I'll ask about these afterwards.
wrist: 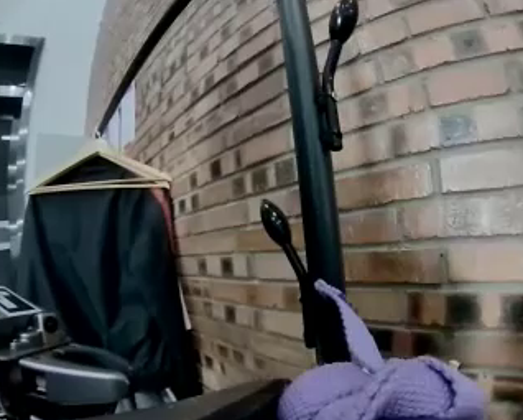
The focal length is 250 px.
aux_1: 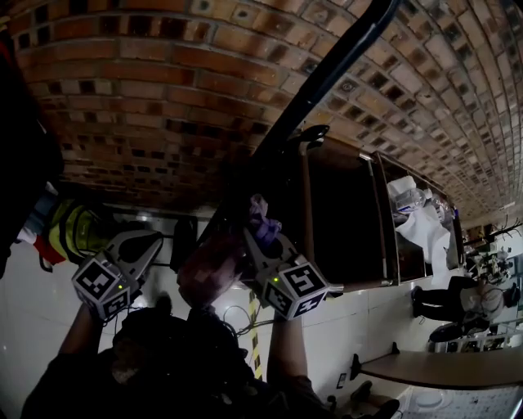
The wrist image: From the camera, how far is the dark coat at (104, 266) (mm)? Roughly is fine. Close to 665 millimetres.
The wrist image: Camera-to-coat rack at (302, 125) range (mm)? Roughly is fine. 162 millimetres.
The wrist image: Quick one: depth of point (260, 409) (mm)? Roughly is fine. About 74 millimetres.
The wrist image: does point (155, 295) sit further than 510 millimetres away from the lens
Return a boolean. True
